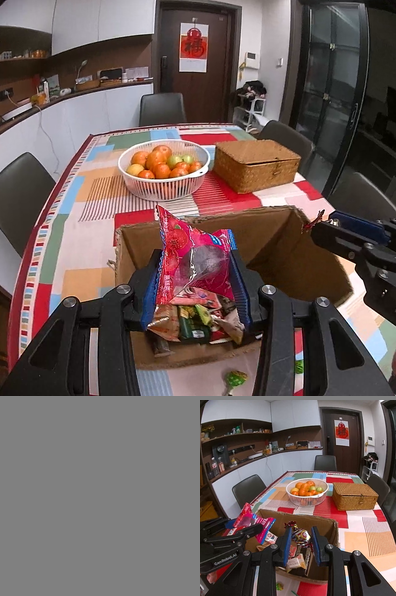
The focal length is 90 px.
Do you think the point at column 252, row 438 or the foil-wrapped candy at column 300, row 536 is closer to the camera?
The foil-wrapped candy at column 300, row 536.

does the box at column 300, row 516 exceed 10 centimetres in distance from the camera
Yes.

I need to know which of the point at column 366, row 459 and the point at column 321, row 491 is farther from the camera.
The point at column 366, row 459.

Camera-to-point at column 298, row 532 range, in centimeters? Round it. Don't use digits.
Eleven centimetres.

i need the depth for the point at column 310, row 432
(in centimeters) Round it. Don't use digits.
One hundred sixty-six centimetres.

So how far away from us is the point at column 331, row 541 in this picture, in centimeters? Round it. Don't use digits.
Twenty-two centimetres.

How far is the point at column 298, row 532 from the box at column 300, row 516, in centimeters? Round it. Don't use digits.
Twelve centimetres.

Say the depth of the point at column 276, row 444. (in centimeters) Round it. Don't use digits.
Two hundred centimetres.

